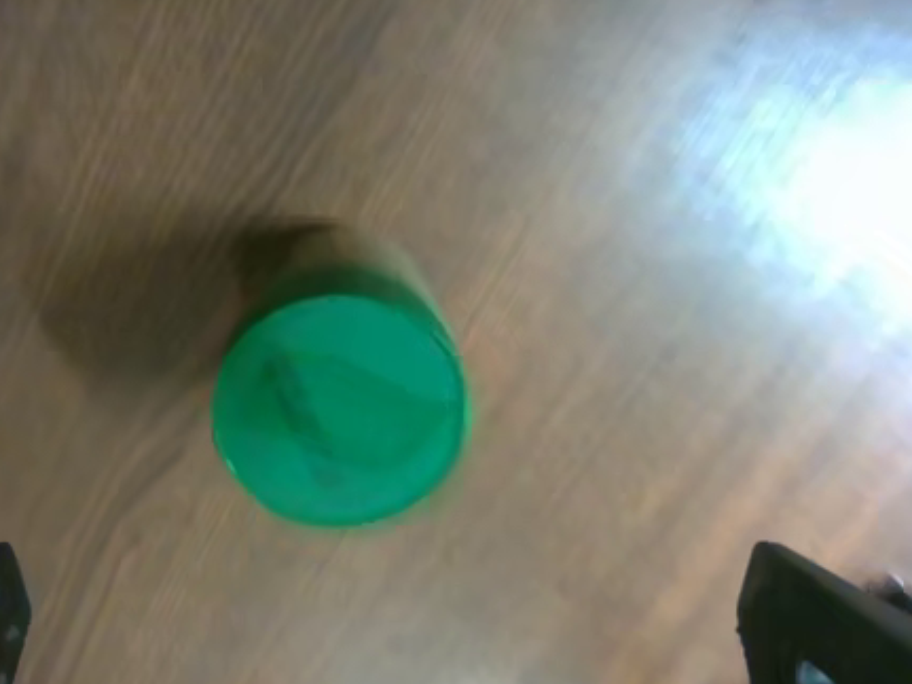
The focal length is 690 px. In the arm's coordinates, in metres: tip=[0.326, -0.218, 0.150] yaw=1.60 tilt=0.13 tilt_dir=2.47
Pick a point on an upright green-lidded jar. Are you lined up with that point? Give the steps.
Upright green-lidded jar: pixel (337, 414)
Spot straight below the gripper: (363, 369)
Error right in the picture: about -0.006 m
Error up in the picture: about -0.012 m
Picture right, in the arm's axes = (cos(yaw), sin(yaw)) = (cos(1.60), sin(1.60)) = (-0.029, 1.000)
Picture up, in the arm's axes = (-sin(yaw), cos(yaw)) = (-1.000, -0.029)
Move = error right * picture right + error up * picture up = -0.006 * (-0.029, 1.000) + (-0.012) * (-1.000, -0.029) = (0.012, -0.006) m
New position = tip + move = (0.326, -0.218) + (0.012, -0.006) = (0.338, -0.224) m
Length of the move = sqrt(0.012^2 + (-0.006)^2) = 0.013 m
Lined up (within 0.02 m)? 0.013 < 0.02, so yes
